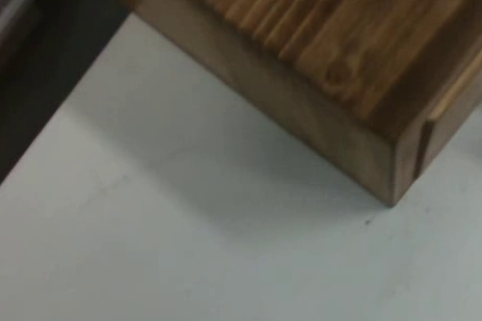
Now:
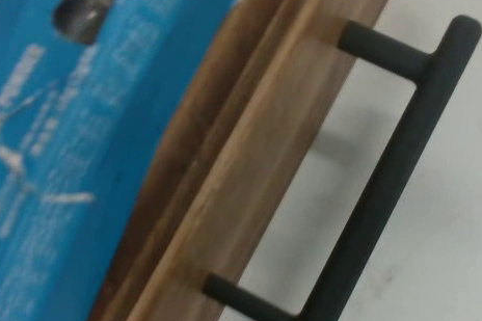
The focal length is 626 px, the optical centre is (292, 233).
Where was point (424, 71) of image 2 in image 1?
out of view
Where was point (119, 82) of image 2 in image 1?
out of view
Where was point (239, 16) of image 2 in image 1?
out of view
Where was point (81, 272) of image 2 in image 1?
out of view
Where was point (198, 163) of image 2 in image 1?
out of view
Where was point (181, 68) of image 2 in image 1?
out of view
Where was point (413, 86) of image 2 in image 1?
out of view
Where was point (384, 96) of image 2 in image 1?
out of view
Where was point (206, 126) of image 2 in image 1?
out of view
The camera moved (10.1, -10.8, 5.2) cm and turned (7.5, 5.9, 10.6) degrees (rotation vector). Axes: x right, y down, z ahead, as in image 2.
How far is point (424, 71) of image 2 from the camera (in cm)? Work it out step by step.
In image 1: out of view, so can't triangulate
Depth ≈ 27.0 cm
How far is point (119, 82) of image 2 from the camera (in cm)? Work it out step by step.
In image 1: out of view, so can't triangulate
Depth ≈ 16.0 cm
